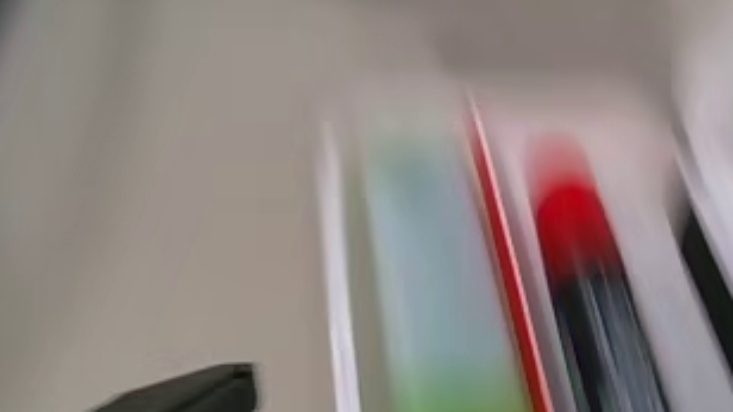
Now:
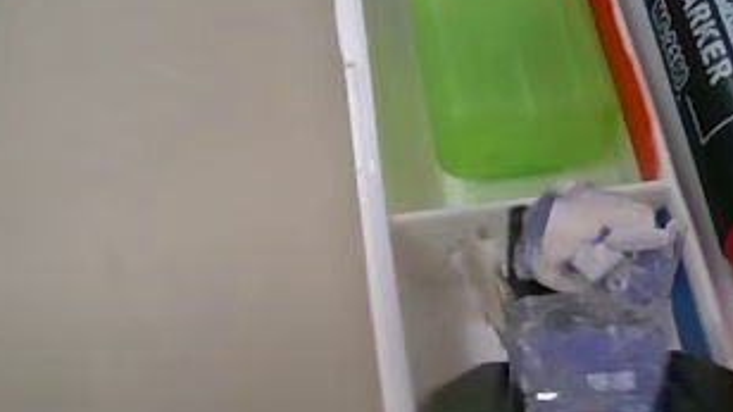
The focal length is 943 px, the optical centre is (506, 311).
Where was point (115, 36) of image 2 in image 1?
[146, 356]
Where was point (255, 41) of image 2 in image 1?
[261, 366]
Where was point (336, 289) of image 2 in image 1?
out of view
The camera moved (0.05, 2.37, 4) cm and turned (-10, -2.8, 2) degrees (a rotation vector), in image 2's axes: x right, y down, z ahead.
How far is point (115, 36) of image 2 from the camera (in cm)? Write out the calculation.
Match in image 1: (146, 356)
Lens distortion: small
Corrected for the turn = (146, 356) rotated by (10, 2.8, -2) degrees = (195, 203)
Disparity in y = 203 - 36 = 167 px
Pixels from centre = 203 - 311 = -108 px
Depth = (focal length * move down - pixels from centre * move ahead) / disparity = (943 * 2.37 - (-108) * 4) / 167 = (2234.91 - (-432)) / 167 = 2666.91 / 167 = 16.0 cm
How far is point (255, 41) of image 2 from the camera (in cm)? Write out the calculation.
Match in image 1: (261, 366)
Lens distortion: small
Corrected for the turn = (261, 366) rotated by (10, 2.8, -2) degrees = (308, 209)
Disparity in y = 209 - 41 = 168 px
Pixels from centre = 209 - 311 = -102 px
Depth = (focal length * move down - pixels from centre * move ahead) / disparity = (943 * 2.37 - (-102) * 4) / 168 = (2234.91 - (-408)) / 168 = 2642.91 / 168 = 15.7 cm
